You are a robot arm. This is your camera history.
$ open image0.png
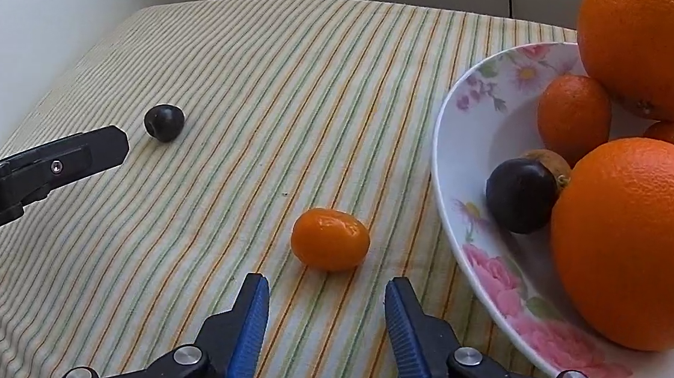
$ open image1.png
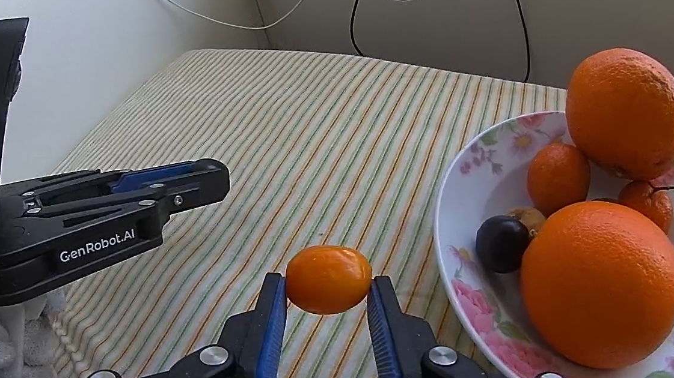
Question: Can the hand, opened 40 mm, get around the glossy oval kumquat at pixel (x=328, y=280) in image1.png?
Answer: yep

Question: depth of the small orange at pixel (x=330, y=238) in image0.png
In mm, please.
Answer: roughly 130 mm

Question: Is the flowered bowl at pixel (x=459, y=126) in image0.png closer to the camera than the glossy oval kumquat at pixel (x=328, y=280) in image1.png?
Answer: nope

